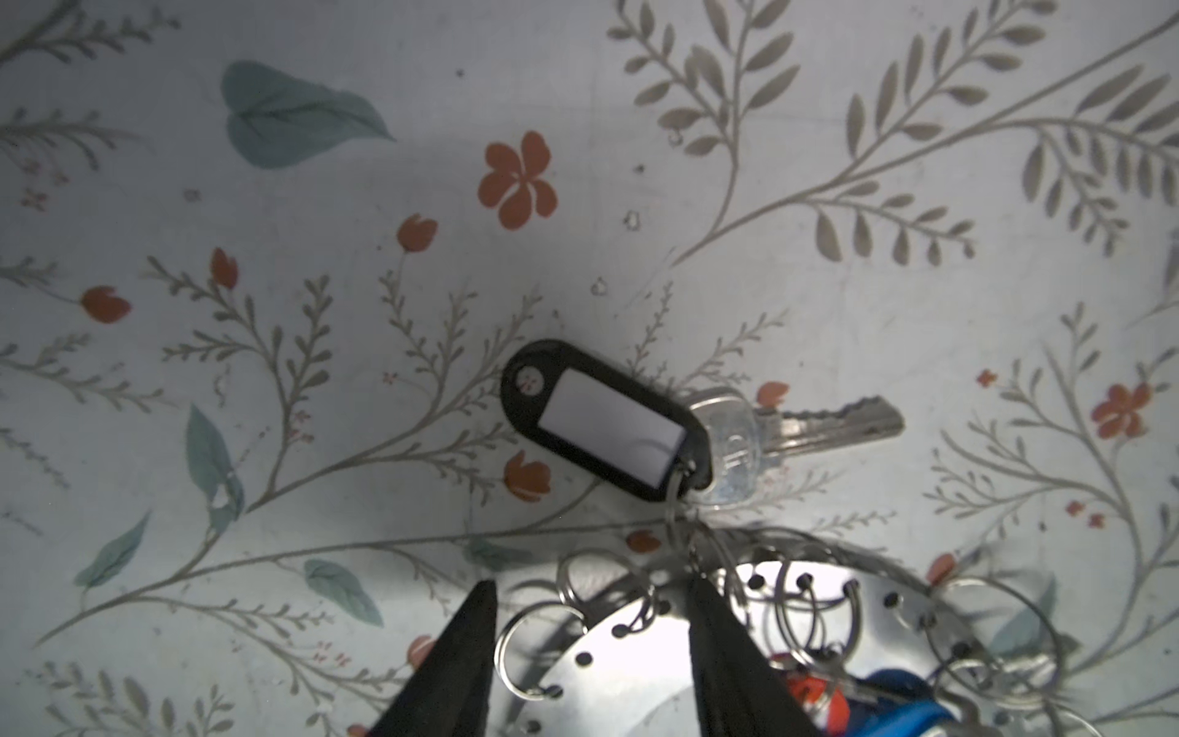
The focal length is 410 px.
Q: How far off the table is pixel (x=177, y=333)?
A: approximately 0.000 metres
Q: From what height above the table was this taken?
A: approximately 0.090 metres
